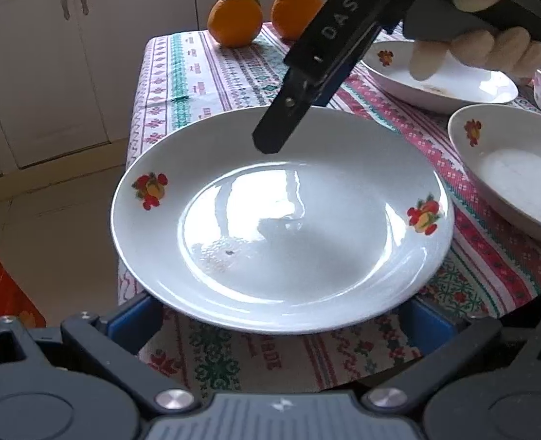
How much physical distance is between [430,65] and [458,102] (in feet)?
0.407

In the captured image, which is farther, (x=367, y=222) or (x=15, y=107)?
(x=15, y=107)

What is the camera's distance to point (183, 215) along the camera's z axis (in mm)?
212

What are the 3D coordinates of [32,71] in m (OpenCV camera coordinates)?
(-0.759, -0.460, 0.899)

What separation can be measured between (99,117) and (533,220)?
4.027 feet

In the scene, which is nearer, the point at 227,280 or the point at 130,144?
the point at 227,280

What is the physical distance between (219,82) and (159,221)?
0.765ft

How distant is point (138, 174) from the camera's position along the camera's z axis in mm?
204

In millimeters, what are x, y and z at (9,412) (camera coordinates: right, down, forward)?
(-48, 36, 47)

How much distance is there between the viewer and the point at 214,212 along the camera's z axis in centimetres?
21.4

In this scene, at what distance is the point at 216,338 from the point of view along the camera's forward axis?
0.515 feet

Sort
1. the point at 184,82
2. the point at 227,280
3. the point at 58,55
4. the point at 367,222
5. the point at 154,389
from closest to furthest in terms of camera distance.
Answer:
the point at 154,389 < the point at 227,280 < the point at 367,222 < the point at 184,82 < the point at 58,55

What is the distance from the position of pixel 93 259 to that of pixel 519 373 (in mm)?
1061

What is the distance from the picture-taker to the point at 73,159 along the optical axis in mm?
1152

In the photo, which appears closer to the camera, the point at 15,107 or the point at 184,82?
the point at 184,82

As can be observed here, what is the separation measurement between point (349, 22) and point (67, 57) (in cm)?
110.6

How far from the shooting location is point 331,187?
22.5 centimetres

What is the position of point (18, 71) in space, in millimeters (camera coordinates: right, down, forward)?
(-807, -459, 875)

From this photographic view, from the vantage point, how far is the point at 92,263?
0.947 meters

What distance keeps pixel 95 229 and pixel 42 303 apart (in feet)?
0.962

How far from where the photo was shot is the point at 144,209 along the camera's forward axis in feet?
0.641

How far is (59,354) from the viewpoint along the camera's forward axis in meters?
0.084

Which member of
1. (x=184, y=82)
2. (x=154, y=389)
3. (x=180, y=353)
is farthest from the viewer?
(x=184, y=82)
